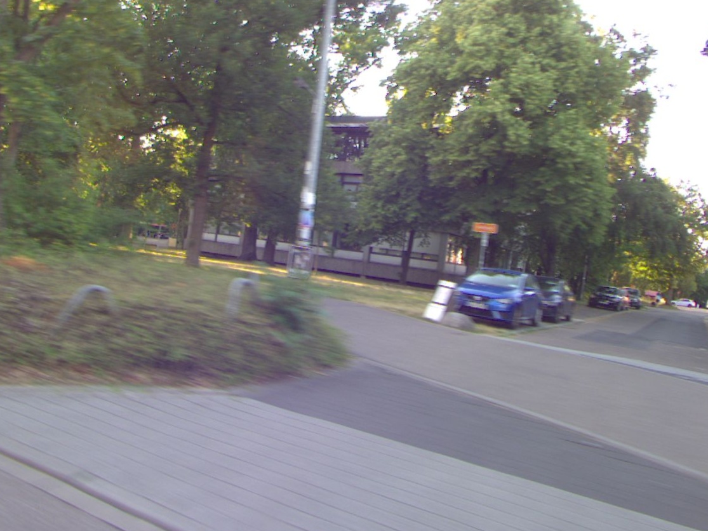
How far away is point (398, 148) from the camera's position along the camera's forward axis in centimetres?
2866

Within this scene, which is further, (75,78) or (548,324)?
(548,324)

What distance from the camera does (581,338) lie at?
16.4m

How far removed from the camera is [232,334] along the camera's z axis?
21.1 ft

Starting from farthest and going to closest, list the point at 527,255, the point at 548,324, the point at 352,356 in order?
1. the point at 527,255
2. the point at 548,324
3. the point at 352,356

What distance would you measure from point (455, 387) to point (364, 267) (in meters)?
40.7

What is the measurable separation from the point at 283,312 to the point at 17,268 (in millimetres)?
3535

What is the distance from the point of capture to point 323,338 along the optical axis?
767 centimetres

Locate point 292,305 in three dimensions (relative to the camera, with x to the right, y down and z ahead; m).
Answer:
(-0.71, 0.43, 7.12)

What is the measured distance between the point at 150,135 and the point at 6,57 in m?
11.2

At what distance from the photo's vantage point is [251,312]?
6869 mm

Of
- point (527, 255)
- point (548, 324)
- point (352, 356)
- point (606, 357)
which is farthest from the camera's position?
point (527, 255)

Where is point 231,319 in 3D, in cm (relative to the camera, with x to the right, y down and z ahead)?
(-130, 55, 656)

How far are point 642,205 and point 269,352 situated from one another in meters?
34.2

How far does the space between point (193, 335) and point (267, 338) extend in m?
0.79

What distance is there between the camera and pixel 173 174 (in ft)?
64.4

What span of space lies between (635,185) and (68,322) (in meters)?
36.0

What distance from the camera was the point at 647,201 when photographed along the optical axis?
35.0 m

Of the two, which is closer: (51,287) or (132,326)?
(132,326)

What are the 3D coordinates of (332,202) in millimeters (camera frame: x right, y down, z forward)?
(-642, -1777, 18490)

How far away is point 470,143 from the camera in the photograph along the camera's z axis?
2619 cm

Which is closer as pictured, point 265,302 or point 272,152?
point 265,302

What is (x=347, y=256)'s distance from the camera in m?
49.1
